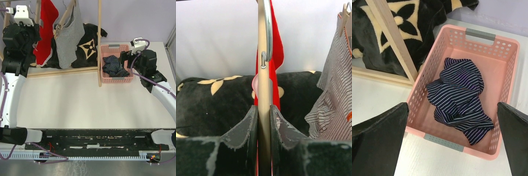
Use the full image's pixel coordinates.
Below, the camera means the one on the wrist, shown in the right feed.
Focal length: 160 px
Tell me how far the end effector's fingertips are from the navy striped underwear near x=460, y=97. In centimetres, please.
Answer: 19.7 cm from the fingertips.
